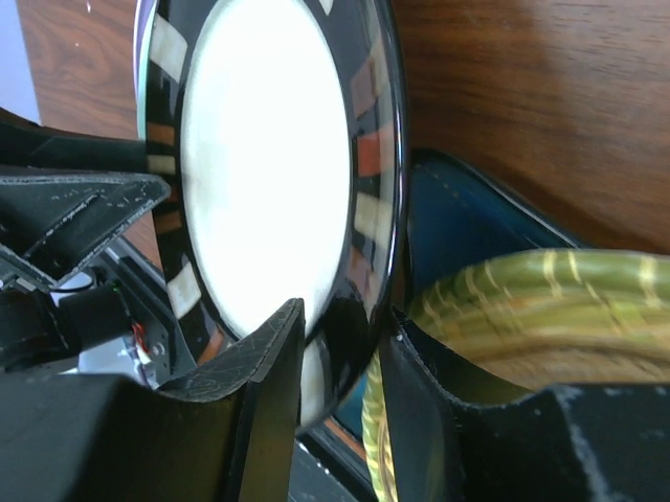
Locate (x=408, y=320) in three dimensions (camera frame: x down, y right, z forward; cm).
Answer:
(1.8, 1.9, 11.9)

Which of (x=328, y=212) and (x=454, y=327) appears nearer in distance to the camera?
(x=454, y=327)

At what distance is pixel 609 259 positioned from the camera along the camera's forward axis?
0.308ft

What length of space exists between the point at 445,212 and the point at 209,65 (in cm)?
15.4

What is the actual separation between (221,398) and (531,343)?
90 mm

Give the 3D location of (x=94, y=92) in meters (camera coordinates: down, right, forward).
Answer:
(-0.159, -0.240, 0.393)

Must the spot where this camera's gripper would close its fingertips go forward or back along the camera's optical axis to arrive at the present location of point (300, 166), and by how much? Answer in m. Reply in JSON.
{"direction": "forward", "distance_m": 0.023}

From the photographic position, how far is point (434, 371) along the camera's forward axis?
83 millimetres

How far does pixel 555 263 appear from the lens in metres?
0.10

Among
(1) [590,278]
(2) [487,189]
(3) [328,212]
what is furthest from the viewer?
(3) [328,212]

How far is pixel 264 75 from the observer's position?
18.1 cm

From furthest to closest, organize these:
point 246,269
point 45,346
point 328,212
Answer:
point 45,346 > point 246,269 > point 328,212

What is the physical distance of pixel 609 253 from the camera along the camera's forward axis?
0.09m

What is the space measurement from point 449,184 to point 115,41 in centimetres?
33.7

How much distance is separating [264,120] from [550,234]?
13.3 centimetres

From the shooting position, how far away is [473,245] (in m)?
0.13

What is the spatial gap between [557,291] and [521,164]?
60mm

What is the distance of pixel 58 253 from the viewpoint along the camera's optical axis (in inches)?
8.81

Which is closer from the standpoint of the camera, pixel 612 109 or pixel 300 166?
pixel 612 109

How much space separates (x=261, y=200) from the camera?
0.664 feet

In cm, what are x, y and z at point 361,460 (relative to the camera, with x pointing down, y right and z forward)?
(13.4, 1.2, 27.0)

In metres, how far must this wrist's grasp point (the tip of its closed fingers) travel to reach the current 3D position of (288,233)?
0.05

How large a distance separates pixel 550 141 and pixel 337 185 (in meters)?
0.07

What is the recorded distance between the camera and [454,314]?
131 mm

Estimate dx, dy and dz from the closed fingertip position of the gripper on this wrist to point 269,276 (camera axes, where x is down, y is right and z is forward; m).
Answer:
(-0.008, -0.035, 0.056)

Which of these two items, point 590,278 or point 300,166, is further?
point 300,166

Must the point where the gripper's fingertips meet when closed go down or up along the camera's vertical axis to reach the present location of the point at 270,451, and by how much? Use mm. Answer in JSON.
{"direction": "down", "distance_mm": 19}
